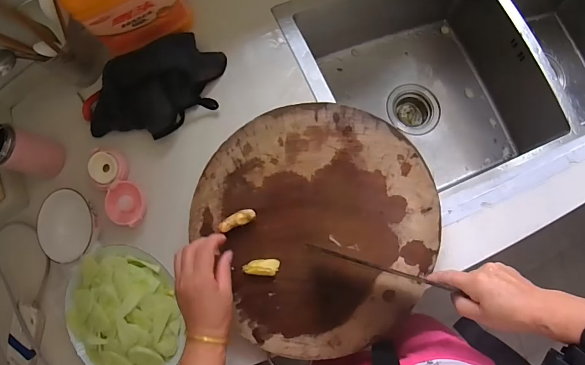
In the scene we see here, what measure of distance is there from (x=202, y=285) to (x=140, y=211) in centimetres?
19.7

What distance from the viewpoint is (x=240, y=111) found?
22.77 inches

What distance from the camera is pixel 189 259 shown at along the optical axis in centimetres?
43.1

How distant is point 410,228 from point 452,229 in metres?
0.08

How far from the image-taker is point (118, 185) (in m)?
0.54

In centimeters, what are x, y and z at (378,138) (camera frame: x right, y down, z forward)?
(11.5, -6.1, 52.1)

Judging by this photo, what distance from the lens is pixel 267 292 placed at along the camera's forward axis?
493 mm

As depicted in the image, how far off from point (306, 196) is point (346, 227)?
65 mm

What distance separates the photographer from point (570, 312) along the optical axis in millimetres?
294

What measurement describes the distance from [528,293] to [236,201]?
1.223 ft

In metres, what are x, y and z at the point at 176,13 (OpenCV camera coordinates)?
(-0.175, -0.258, 0.540)

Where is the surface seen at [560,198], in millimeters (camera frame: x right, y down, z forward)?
(429, 13, 528)

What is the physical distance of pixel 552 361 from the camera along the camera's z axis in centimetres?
29.0

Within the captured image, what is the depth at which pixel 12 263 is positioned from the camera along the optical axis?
54.1 centimetres

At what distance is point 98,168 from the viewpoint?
0.55 meters

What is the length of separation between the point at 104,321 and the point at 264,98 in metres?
0.39

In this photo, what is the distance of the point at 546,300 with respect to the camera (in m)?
0.32
